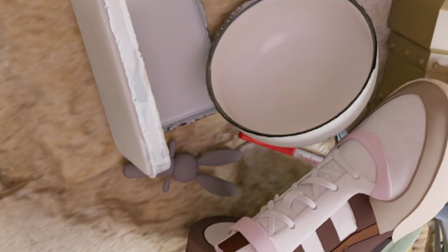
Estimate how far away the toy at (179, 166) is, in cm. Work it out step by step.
Edge pixels: (122, 173), (235, 185)
Physical span ≈ 10.7 cm
Apparent span = √((235 − 122)² + (185 − 173)²) = 114 px
Focal length ≈ 770 px
Distance from the camera = focal length × physical span / apparent span = 770 × 10.7 / 114 = 72.3 cm
